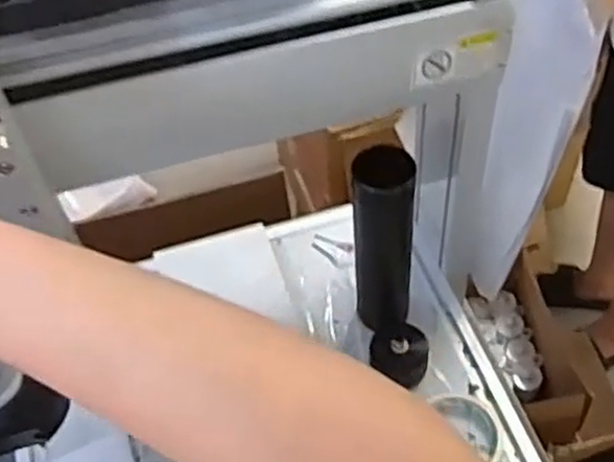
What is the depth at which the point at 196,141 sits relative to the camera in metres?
0.576

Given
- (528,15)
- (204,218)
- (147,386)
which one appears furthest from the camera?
(204,218)

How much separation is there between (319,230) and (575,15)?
372 millimetres

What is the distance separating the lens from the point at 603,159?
1.568 meters

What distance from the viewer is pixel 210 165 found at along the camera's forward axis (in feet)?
5.753

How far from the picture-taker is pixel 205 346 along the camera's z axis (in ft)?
0.869

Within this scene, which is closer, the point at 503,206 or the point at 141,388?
the point at 141,388

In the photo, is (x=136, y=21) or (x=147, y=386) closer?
(x=147, y=386)

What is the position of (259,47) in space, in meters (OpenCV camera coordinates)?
(-0.031, -0.126, 0.554)

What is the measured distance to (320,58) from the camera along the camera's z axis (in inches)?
22.26

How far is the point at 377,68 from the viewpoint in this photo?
1.898 feet

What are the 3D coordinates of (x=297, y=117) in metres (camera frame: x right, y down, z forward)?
(-0.005, -0.084, 0.588)

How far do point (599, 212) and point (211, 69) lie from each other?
59.96 inches

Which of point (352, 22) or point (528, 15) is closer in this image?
point (352, 22)

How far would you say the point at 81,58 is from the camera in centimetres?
52.2

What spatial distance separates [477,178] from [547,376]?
2.034ft

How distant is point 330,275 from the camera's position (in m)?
0.845

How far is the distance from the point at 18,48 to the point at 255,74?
5.94 inches

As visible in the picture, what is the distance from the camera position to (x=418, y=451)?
0.243 metres

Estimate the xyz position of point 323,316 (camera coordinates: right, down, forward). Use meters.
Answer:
(0.019, 0.092, 0.809)

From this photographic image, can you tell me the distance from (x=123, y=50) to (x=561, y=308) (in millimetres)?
1681

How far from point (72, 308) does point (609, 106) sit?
1.447 m

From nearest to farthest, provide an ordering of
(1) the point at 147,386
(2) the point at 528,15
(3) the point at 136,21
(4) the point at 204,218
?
1. (1) the point at 147,386
2. (3) the point at 136,21
3. (2) the point at 528,15
4. (4) the point at 204,218
